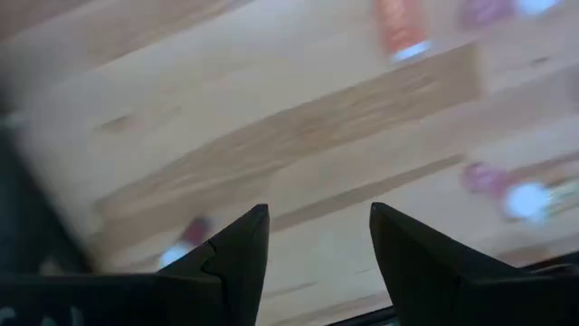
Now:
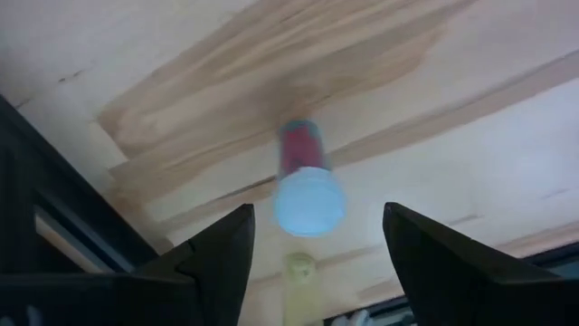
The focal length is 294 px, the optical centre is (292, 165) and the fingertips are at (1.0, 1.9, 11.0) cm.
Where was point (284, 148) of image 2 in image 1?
[185, 231]
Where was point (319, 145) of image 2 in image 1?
[201, 233]
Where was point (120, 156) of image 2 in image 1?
[103, 225]
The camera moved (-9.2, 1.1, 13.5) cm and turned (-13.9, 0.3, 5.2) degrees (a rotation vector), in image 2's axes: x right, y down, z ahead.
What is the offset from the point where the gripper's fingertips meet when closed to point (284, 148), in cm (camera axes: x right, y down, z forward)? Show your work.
Same point in image 1: (185, 231)
Lens distortion: small
With the camera's turn undone = (185, 231) rotated by (13.9, -0.3, -5.2) degrees = (189, 168)
Disparity in x = 189 - 284 = -95 px
Pixels from centre = 189 - 292 = -103 px
Depth = (focal length × move right - pixels from centre × move ahead) / disparity = (294 × (-9.2) - (-103) × 13.5) / (-95) = (-2704.8 - (-1390.5)) / (-95) = -1314.3 / (-95) = 13.8 cm
Right of the camera = (x - centre x) × depth / focal length = (284 - 292) × 13.8 / 294 = -0.4 cm
Down from the camera = (y - centre y) × depth / focal length = (148 - 165) × 13.8 / 294 = -0.8 cm
Offset = (right, down, depth) - fingertips = (-0.4, -0.8, 13.8) - (1.0, 1.9, 11.0) = (-1.4, -2.7, 2.8) cm
Would the fingertips close on that exact spot? no
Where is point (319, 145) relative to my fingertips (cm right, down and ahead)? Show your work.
Same point in image 1: (201, 233)
Lens distortion: small
With the camera's turn undone = (201, 233) rotated by (13.9, -0.3, -5.2) degrees = (205, 168)
Disparity in x = 205 - 319 = -114 px
Pixels from centre = 205 - 292 = -87 px
Depth = (focal length × move right - pixels from centre × move ahead) / disparity = (294 × (-9.2) - (-87) × 13.5) / (-114) = (-2704.8 - (-1174.5)) / (-114) = -1530.3 / (-114) = 13.4 cm
Right of the camera = (x - centre x) × depth / focal length = (319 - 292) × 13.4 / 294 = 1.2 cm
Down from the camera = (y - centre y) × depth / focal length = (145 - 165) × 13.4 / 294 = -0.9 cm
Offset = (right, down, depth) - fingertips = (1.2, -0.9, 13.4) - (1.0, 1.9, 11.0) = (0.2, -2.8, 2.4) cm
Would the fingertips close on that exact spot? no
